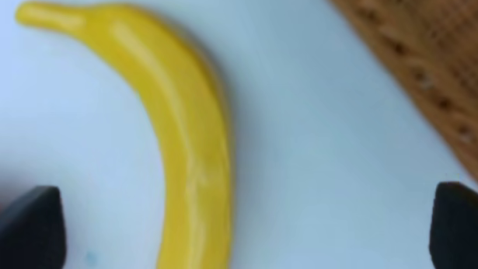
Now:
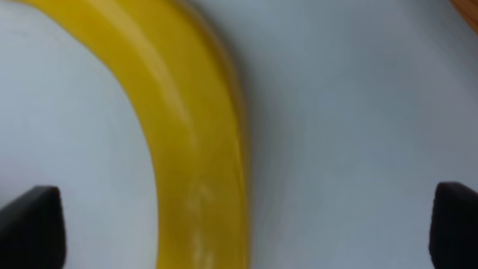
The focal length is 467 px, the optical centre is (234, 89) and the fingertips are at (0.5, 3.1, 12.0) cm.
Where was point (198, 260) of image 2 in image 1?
[193, 231]
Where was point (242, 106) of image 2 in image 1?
[228, 114]
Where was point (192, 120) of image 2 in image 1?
[191, 124]
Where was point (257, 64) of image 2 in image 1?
[241, 83]
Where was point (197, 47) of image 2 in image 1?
[195, 71]
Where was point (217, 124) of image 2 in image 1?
[209, 127]
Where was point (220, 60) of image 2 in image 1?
[212, 81]
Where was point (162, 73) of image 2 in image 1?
[170, 90]
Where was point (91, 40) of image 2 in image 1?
[117, 64]
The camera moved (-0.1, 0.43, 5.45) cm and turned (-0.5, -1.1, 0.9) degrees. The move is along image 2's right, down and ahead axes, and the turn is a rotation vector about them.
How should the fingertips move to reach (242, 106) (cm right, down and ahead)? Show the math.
Same point in image 1: (228, 114)
Lens distortion: small
Corrected for the turn = (228, 114) rotated by (0.5, 1.1, -0.9) degrees = (237, 110)
Disparity in x = 237 − 242 = -5 px, too small to triangulate
Estimated depth ≈ 15.9 cm
Right of the camera = (x − centre x) × depth ÷ focal length = (242 − 234) × 15.9 ÷ 467 = 0.3 cm
Down from the camera = (y − centre y) × depth ÷ focal length = (106 − 89) × 15.9 ÷ 467 = 0.6 cm
Offset = (right, down, depth) − fingertips = (0.3, 0.6, 15.9) − (0.5, 3.1, 12.0) = (-0.2, -2.5, 3.9) cm
Between the fingers? no
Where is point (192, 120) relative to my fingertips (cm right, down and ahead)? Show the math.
Same point in image 1: (191, 124)
Lens distortion: small
Corrected for the turn = (191, 124) rotated by (0.5, 1.1, -0.9) degrees = (201, 120)
Disparity in x = 201 − 192 = 9 px, too small to triangulate
Estimated depth ≈ 14.7 cm
Right of the camera = (x − centre x) × depth ÷ focal length = (192 − 234) × 14.7 ÷ 467 = -1.3 cm
Down from the camera = (y − centre y) × depth ÷ focal length = (120 − 89) × 14.7 ÷ 467 = 1.0 cm
Offset = (right, down, depth) − fingertips = (-1.3, 1.0, 14.7) − (0.5, 3.1, 12.0) = (-1.8, -2.1, 2.7) cm
Between the fingers? no
